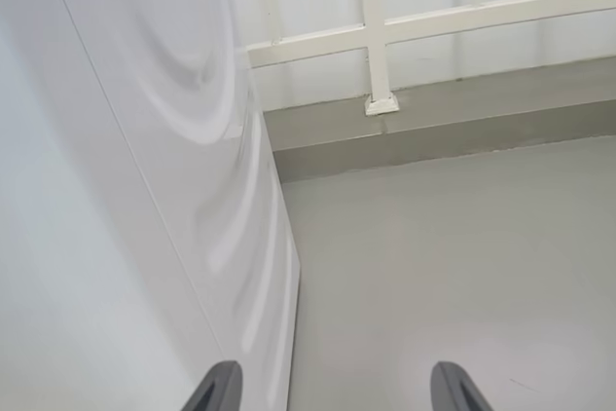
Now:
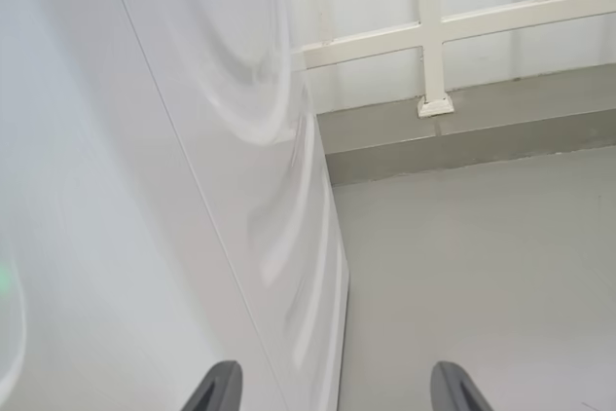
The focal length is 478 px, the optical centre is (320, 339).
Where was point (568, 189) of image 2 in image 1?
[505, 184]
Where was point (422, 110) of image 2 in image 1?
[369, 109]
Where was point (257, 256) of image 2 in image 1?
[204, 247]
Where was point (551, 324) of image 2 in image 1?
[485, 310]
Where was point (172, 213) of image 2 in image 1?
[123, 208]
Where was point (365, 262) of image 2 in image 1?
[316, 255]
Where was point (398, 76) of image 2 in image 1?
[347, 74]
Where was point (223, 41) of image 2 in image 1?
[168, 50]
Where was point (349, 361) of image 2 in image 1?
[301, 348]
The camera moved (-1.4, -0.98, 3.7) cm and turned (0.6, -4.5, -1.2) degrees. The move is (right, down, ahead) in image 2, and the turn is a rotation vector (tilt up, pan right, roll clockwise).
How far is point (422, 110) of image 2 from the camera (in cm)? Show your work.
Same point in image 1: (369, 109)
Lens distortion: small
Corrected for the turn = (369, 109) rotated by (-0.6, 4.5, 1.2) degrees = (412, 114)
Disparity in x = 412 - 422 = -10 px
Pixels from centre = 412 - 320 = 92 px
Depth = (focal length · move right - pixels from centre · move ahead) / disparity = (478 · (-1.4) - 92 · 3.7) / (-10) = (-669.2 - 340.4) / (-10) = -1009.6 / (-10) = 101.0 cm
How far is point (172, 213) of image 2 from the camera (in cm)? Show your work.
Same point in image 1: (123, 208)
Lens distortion: small
Corrected for the turn = (123, 208) rotated by (-0.6, 4.5, 1.2) degrees = (169, 213)
Disparity in x = 169 - 172 = -3 px, too small to triangulate
Depth ≈ 23.0 cm
